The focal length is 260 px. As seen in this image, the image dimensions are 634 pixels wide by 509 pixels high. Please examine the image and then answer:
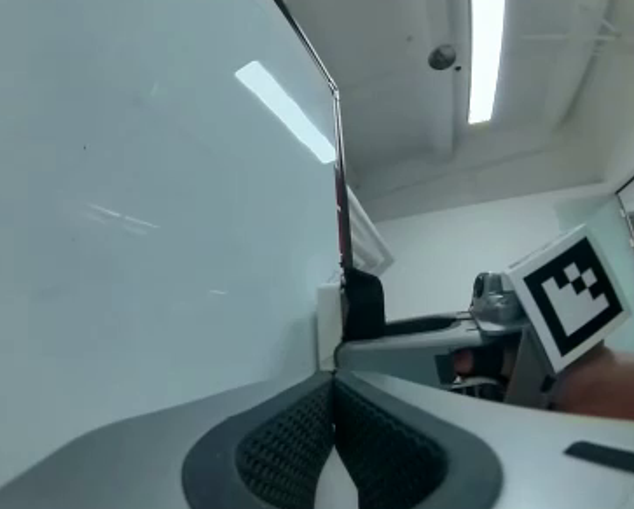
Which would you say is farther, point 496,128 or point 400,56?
point 496,128

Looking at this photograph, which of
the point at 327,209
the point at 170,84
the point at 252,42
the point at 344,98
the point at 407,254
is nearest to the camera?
the point at 170,84

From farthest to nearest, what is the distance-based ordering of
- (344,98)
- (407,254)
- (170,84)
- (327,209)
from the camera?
(407,254) > (344,98) > (327,209) > (170,84)

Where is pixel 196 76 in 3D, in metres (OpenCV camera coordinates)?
(-0.078, -0.113, 0.142)

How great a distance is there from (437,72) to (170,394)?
2.967 meters

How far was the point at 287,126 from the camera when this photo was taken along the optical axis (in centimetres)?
24.2

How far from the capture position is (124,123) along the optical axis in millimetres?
99

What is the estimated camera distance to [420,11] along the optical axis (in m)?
1.538

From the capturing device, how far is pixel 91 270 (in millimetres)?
83

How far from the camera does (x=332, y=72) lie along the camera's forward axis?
7.096ft

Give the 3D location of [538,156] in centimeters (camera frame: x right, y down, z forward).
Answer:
(282.3, -126.0, 260.2)

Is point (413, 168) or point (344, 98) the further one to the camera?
point (413, 168)

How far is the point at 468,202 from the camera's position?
291.7 centimetres

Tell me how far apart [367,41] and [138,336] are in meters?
2.592

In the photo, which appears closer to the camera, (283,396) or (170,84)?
(283,396)

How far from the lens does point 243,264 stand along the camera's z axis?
0.161 meters

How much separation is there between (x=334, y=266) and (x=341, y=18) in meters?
2.328

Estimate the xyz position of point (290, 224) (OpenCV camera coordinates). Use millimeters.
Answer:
(-22, -25, 218)

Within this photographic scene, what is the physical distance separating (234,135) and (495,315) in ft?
0.707

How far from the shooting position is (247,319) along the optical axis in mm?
155

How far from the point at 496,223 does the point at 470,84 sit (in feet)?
5.573

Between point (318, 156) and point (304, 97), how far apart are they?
0.259 feet

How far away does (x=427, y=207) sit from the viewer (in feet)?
10.332
